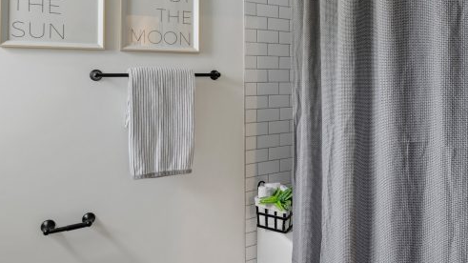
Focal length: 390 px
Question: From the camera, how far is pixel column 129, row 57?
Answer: 185.3 centimeters

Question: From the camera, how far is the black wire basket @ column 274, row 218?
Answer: 208.0 centimeters

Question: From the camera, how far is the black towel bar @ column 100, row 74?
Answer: 175.8 centimeters

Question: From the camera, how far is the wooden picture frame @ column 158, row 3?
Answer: 189.3 centimeters

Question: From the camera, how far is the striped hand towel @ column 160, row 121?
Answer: 179.9 centimeters

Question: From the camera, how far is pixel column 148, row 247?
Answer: 194.0 centimeters

